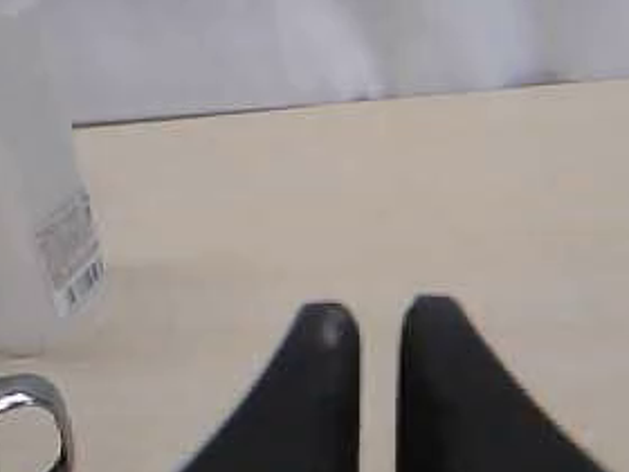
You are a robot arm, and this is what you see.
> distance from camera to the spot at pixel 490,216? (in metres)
0.601 metres.
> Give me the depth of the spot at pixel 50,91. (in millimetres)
501 millimetres.
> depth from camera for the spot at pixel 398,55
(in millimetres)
722 millimetres.
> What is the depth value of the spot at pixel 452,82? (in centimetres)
73.1 centimetres.
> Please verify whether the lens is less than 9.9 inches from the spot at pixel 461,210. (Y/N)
N.
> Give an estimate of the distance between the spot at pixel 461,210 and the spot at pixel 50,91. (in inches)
9.2 inches.
